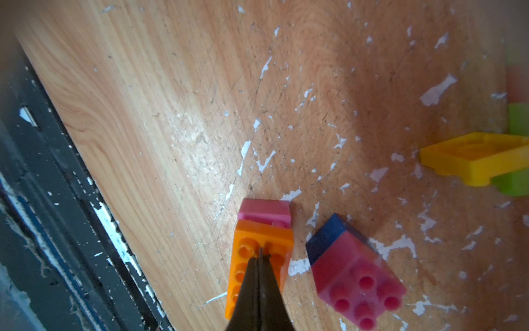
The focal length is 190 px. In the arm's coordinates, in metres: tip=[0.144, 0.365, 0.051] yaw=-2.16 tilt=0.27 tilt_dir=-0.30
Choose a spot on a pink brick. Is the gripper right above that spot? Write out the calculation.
Pink brick: at (267, 211)
Where the gripper would land: (264, 227)
Error right in the picture ~ 0.002 m
Error up in the picture ~ 0.019 m
Picture right, in the arm's axes = (cos(yaw), sin(yaw)) = (cos(-2.16), sin(-2.16)) = (-0.556, -0.831)
Picture up, in the arm's axes = (-sin(yaw), cos(yaw)) = (0.831, -0.556)
Move = error right * picture right + error up * picture up = 0.002 * (-0.556, -0.831) + 0.019 * (0.831, -0.556) = (0.015, -0.012) m
Target = tip + move = (0.144, 0.365) + (0.015, -0.012) = (0.159, 0.353) m
Length of the move = sqrt(0.015**2 + (-0.012)**2) = 0.019 m
Lined up (within 0.02 m)? 0.019 < 0.02, so yes
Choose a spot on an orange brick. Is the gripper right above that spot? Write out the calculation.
Orange brick: at (256, 236)
Where the gripper would land: (264, 227)
Error right in the picture ~ -0.002 m
Error up in the picture ~ 0.016 m (measured parallel to the ground, though from here the point appears below the landing spot)
Picture right, in the arm's axes = (cos(yaw), sin(yaw)) = (cos(-2.16), sin(-2.16)) = (-0.556, -0.831)
Picture up, in the arm's axes = (-sin(yaw), cos(yaw)) = (0.831, -0.556)
Move = error right * picture right + error up * picture up = -0.002 * (-0.556, -0.831) + 0.016 * (0.831, -0.556) = (0.014, -0.007) m
Target = tip + move = (0.144, 0.365) + (0.014, -0.007) = (0.158, 0.358) m
Length of the move = sqrt(0.014**2 + (-0.007)**2) = 0.016 m
Lined up (within 0.02 m)? 0.016 < 0.02, so yes
